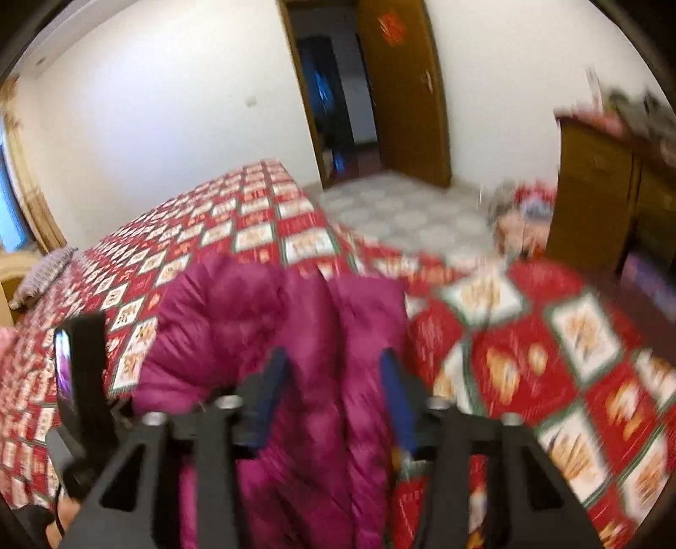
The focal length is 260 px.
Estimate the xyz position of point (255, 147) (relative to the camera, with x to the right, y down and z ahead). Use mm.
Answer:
(-654, -1206, 1931)

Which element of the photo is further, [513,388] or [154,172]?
[154,172]

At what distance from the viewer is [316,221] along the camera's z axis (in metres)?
0.47

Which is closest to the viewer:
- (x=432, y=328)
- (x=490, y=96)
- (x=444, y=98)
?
(x=432, y=328)

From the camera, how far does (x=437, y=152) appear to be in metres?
1.79

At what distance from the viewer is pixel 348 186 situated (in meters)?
2.40

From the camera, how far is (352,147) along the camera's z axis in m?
3.67

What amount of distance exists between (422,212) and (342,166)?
175.9 centimetres

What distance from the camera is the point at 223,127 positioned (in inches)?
67.98

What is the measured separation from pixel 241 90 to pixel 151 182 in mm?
1086

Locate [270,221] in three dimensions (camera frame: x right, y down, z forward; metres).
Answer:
(-0.129, -0.140, 0.524)

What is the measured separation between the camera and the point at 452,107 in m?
1.45

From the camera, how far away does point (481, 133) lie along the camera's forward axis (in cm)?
133.1

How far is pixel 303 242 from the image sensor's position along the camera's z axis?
419 mm

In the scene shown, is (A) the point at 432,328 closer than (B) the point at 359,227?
Yes

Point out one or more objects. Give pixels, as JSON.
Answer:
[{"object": "pillow", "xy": [42, 275]}, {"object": "jacket", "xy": [237, 321]}]

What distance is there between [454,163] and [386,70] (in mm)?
1076

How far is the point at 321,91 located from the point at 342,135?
2.637ft
